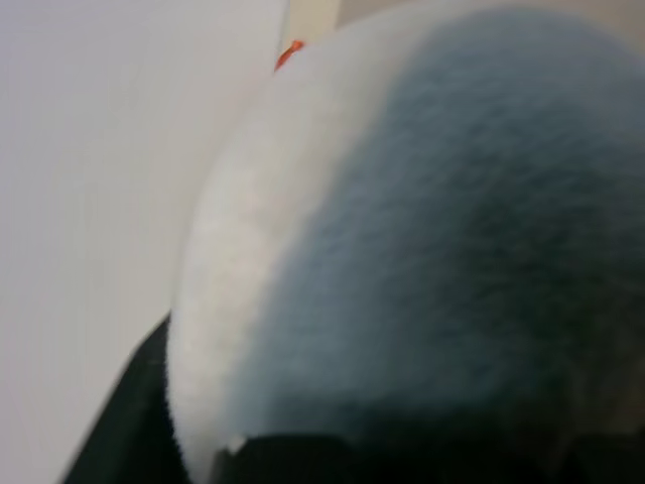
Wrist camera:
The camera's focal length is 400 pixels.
Query: Find the distance between the spot at <610, 139> and the camera. Measure in cm. Just the number.
Result: 6.5
Query: Find the distance between the spot at <280, 216> and the camera. Measure in cm. Just the number.
Result: 6.5
Query: Find the distance between the spot at <598, 249> and the camera. Measure in cm. Just the number.
Result: 6.1
Query: Find the distance between the spot at <528, 128> and the camera. Measure in cm. Just the number.
Result: 6.4
Query: Find the distance between the spot at <279, 262> and the camera. Measure in cm. Just the number.
Result: 6.2
Query: Find the distance between the spot at <574, 160> and the camera. Measure in cm. Just the number.
Result: 6.3
